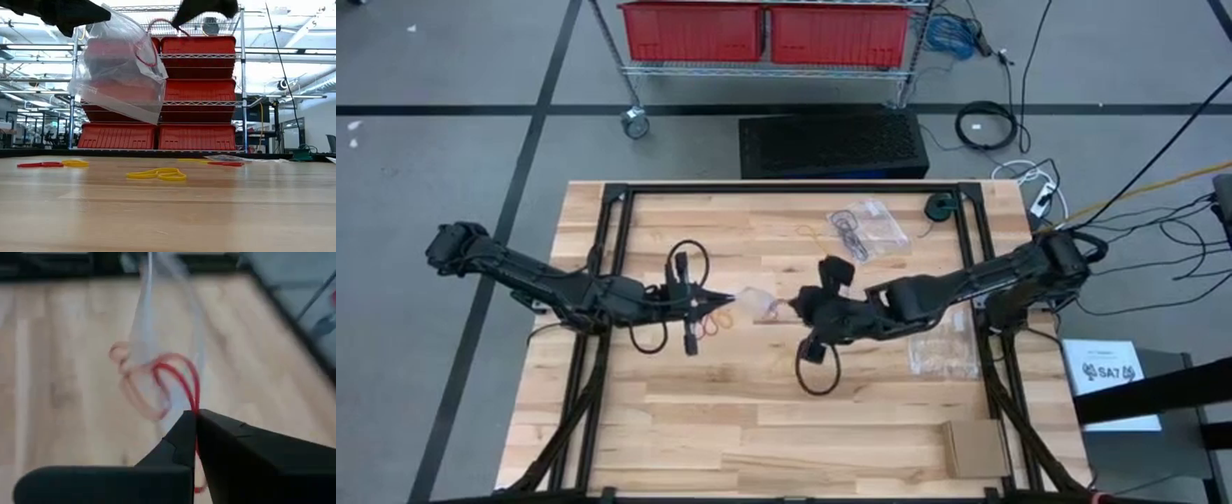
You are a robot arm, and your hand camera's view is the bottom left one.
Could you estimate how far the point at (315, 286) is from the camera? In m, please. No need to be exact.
2.01 metres

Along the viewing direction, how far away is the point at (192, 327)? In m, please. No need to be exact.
0.46 metres

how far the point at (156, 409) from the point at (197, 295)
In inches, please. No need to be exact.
12 inches

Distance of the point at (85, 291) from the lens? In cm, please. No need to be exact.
46 centimetres

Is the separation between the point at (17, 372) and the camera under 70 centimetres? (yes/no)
Yes

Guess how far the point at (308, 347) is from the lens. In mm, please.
470 millimetres

